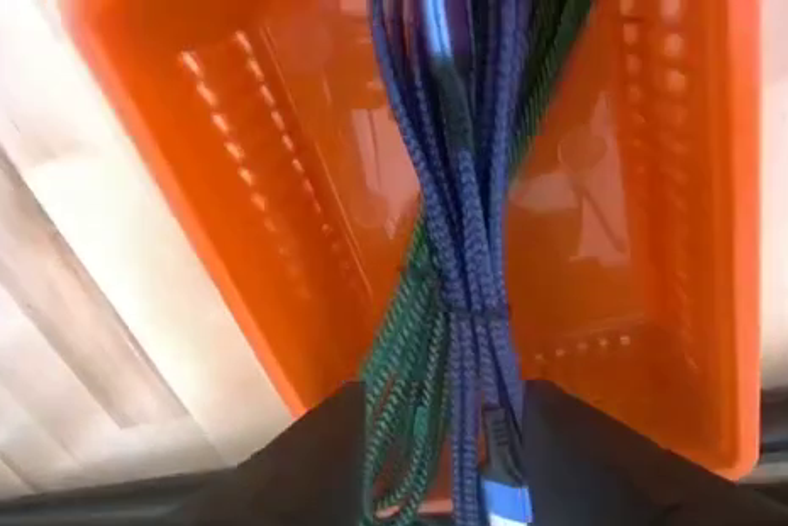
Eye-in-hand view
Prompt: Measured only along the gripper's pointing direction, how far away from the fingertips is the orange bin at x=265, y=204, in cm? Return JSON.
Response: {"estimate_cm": 4.8}

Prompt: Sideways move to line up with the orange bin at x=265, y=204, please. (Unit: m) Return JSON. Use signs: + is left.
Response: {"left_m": 0.045}

